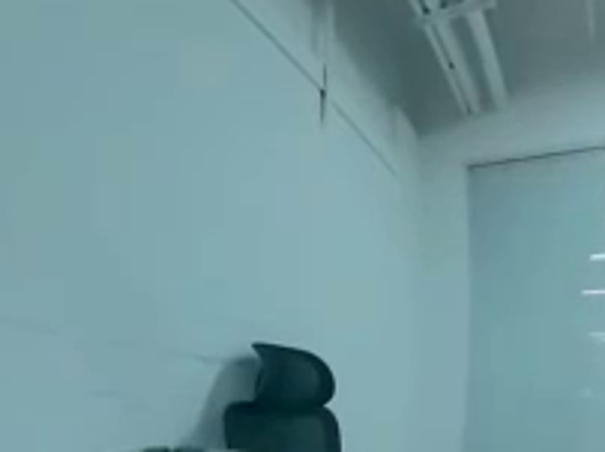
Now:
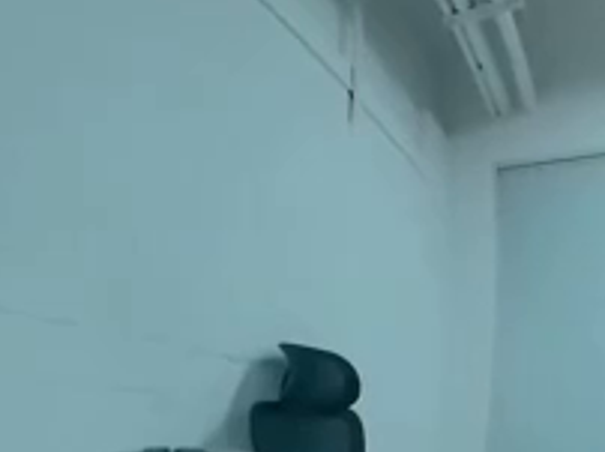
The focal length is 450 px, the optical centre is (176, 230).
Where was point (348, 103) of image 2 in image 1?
[320, 103]
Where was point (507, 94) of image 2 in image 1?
[478, 93]
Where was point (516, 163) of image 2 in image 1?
[487, 160]
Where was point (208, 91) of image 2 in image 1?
[177, 91]
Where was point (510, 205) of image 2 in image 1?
[482, 202]
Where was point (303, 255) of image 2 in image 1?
[275, 255]
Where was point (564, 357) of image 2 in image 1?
[537, 352]
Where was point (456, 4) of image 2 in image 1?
[427, 4]
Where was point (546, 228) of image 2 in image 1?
[517, 225]
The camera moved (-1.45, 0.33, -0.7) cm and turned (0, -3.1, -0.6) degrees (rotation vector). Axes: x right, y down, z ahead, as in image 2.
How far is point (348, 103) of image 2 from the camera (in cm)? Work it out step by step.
Same point in image 1: (320, 103)
Lens distortion: too large to triangulate
Depth ≈ 169.0 cm
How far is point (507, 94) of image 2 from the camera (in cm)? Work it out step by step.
Same point in image 1: (478, 93)
Lens distortion: too large to triangulate
Depth ≈ 223.7 cm
